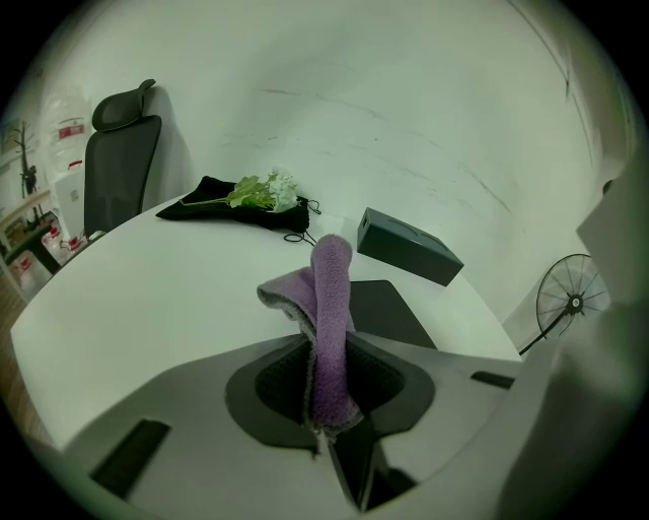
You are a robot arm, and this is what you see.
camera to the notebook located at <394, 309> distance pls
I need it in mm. 186 millimeters
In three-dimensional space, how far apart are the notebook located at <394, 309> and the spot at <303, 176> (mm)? 408 millimeters
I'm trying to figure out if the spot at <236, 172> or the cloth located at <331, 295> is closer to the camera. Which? The cloth located at <331, 295>
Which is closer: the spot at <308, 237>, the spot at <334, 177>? The spot at <308, 237>
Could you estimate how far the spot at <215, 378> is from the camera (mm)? 44 millimeters
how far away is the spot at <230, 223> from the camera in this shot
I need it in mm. 272 millimeters
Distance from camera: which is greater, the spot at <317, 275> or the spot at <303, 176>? The spot at <303, 176>
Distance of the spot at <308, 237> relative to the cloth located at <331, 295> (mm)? 226 millimeters
